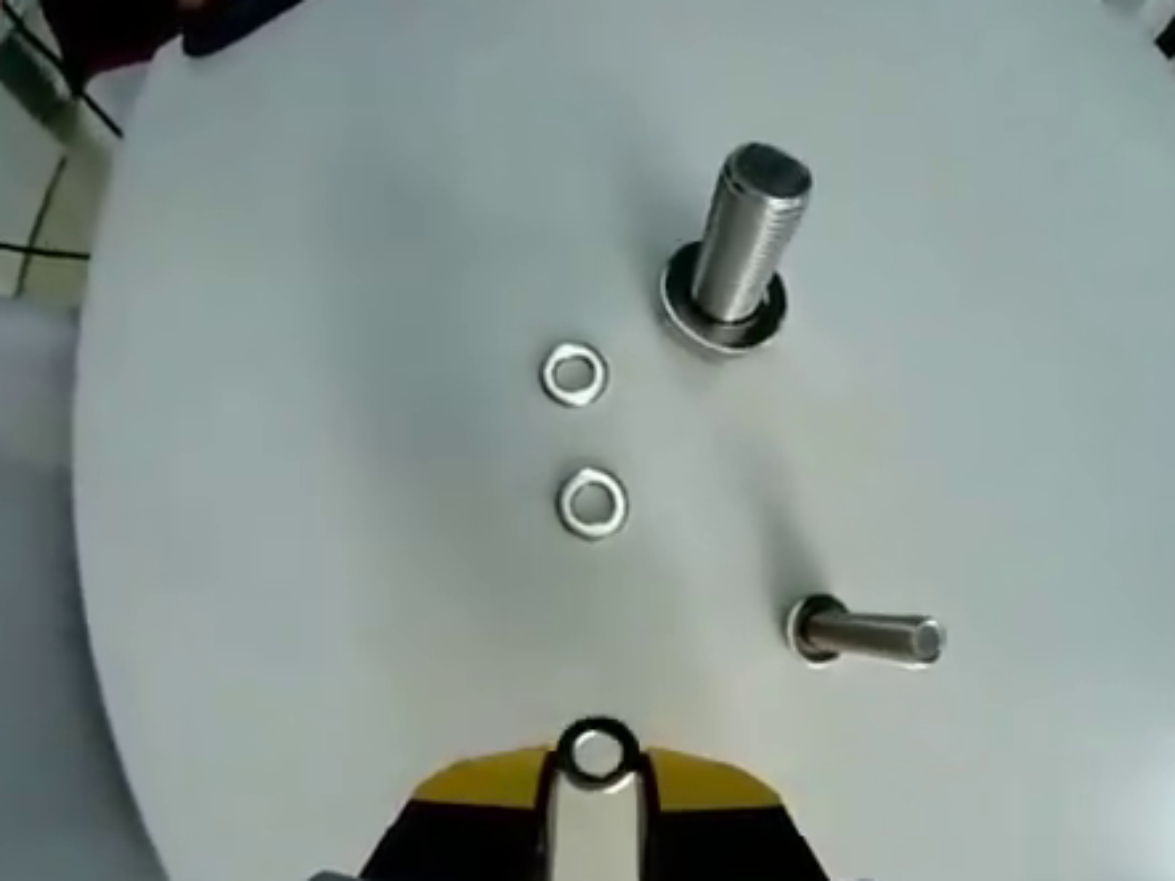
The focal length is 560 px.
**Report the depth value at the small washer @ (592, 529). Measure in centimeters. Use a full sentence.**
The distance between the lens and the small washer @ (592, 529) is 15.0 cm.

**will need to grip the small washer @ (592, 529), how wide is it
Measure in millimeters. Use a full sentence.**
To fit around the small washer @ (592, 529), the fingers should spread 19 mm.

